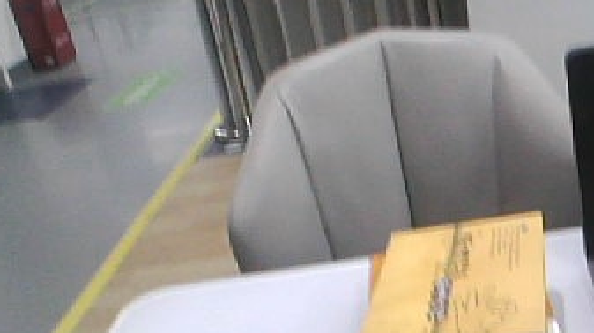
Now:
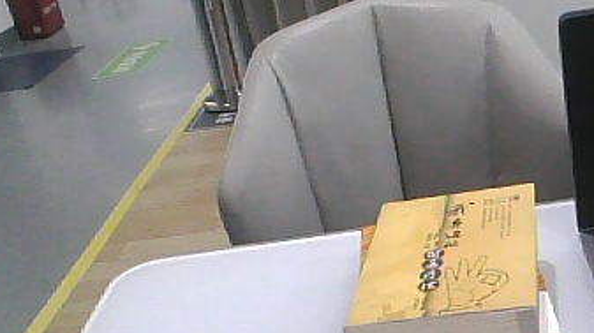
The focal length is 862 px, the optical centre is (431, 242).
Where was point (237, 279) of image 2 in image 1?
[247, 307]
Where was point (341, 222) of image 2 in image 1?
[350, 251]
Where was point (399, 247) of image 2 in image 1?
[408, 276]
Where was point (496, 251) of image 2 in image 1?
[504, 279]
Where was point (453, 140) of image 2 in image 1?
[462, 169]
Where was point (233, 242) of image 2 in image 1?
[243, 269]
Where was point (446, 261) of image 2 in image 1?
[455, 290]
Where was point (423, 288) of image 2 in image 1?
[432, 316]
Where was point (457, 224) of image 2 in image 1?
[466, 253]
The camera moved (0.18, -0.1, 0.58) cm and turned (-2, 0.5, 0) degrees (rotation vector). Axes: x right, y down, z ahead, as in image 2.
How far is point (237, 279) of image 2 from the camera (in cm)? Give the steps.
Match in image 1: (247, 307)
Lens distortion: small
Corrected for the turn = (247, 307) rotated by (2, -0.5, 0) degrees = (239, 277)
Parallax in x = 239 - 237 = 2 px, too small to triangulate
Depth ≈ 86.2 cm
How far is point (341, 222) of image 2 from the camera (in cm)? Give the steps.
Match in image 1: (350, 251)
Lens distortion: small
Corrected for the turn = (350, 251) rotated by (2, -0.5, 0) degrees = (342, 221)
Parallax in x = 342 - 341 = 1 px, too small to triangulate
Depth ≈ 117.2 cm
